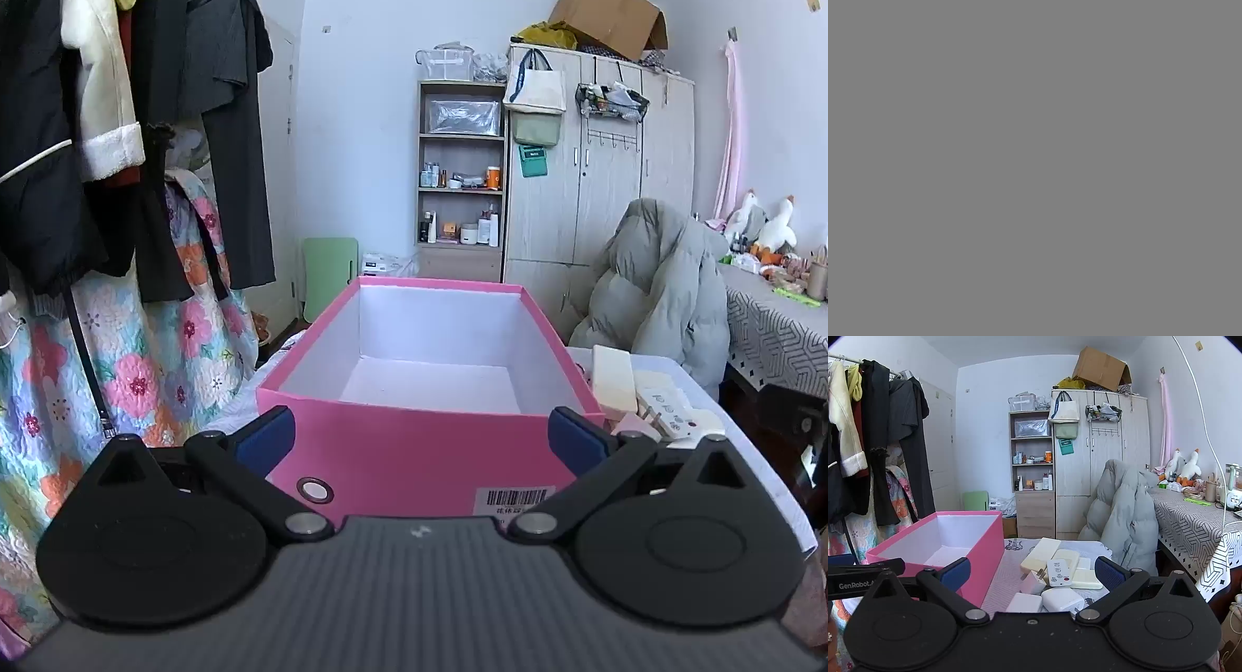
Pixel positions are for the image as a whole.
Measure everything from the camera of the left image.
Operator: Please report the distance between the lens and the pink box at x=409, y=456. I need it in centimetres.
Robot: 21.7
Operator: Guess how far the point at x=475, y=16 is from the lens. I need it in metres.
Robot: 1.783
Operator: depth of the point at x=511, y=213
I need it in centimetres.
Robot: 197.5
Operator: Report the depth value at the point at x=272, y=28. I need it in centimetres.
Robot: 163.7
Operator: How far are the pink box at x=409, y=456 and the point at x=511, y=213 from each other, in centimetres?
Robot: 197.2
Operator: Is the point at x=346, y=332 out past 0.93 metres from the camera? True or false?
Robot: false
